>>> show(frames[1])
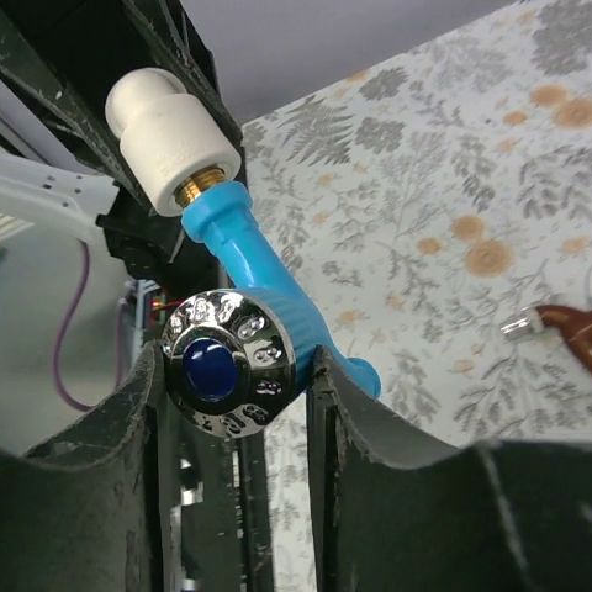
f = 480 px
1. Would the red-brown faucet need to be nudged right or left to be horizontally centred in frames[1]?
left
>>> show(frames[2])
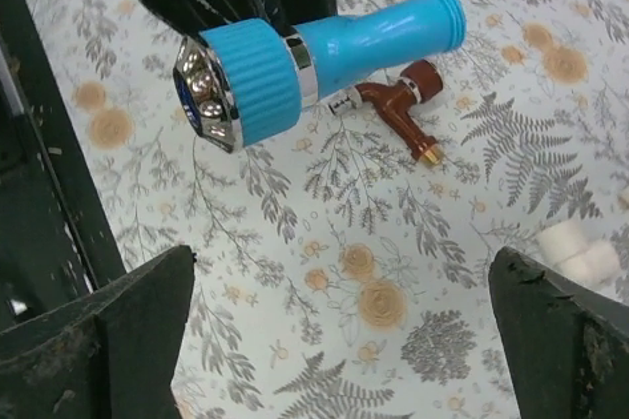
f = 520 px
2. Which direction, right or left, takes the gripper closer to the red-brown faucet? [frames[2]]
right
